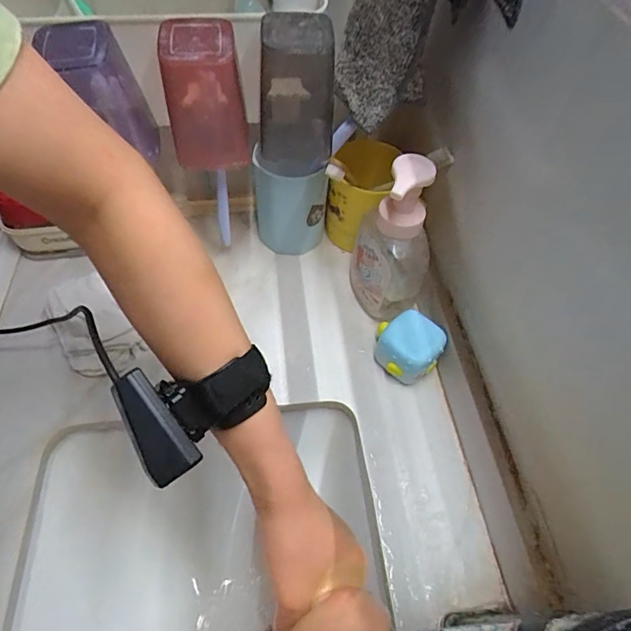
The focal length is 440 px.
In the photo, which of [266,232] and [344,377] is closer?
[344,377]

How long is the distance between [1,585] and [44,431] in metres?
0.12

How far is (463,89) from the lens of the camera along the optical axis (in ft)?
1.20

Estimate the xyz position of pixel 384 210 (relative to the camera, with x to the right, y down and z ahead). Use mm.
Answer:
(61, -92, 387)

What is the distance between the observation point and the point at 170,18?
33.2 cm

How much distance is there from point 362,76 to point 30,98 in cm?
26.0

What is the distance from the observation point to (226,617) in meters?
0.44

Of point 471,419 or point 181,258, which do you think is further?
point 471,419

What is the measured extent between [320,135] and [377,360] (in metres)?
0.22

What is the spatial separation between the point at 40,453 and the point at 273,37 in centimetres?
39.0

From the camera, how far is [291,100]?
0.39 m

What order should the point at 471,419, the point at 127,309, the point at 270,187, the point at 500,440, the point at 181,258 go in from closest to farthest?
the point at 181,258, the point at 127,309, the point at 500,440, the point at 471,419, the point at 270,187

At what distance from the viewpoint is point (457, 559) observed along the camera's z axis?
347mm

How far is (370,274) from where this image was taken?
0.44 m

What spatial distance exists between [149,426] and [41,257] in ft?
1.12

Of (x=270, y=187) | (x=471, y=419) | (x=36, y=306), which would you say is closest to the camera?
(x=471, y=419)

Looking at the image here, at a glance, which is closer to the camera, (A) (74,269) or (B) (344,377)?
(B) (344,377)

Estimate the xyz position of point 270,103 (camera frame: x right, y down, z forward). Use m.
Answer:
(-0.040, -0.189, 0.392)

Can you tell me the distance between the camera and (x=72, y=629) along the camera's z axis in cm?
37.2

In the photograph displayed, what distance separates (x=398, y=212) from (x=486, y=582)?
0.30 meters

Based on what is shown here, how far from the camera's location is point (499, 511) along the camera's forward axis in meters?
0.37

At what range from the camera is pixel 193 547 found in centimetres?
44.9

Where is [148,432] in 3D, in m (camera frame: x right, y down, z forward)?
(-0.100, 0.070, 0.264)
